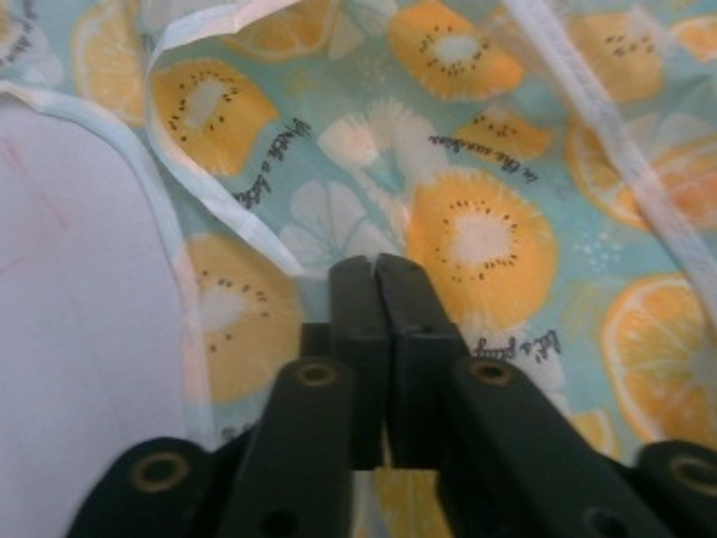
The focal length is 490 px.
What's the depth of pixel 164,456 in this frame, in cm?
5.8
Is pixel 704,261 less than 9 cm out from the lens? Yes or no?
No
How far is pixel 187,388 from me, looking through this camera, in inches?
4.8
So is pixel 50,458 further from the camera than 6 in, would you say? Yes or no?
No
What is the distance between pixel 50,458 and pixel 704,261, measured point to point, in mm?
178
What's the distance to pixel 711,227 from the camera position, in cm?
14.2
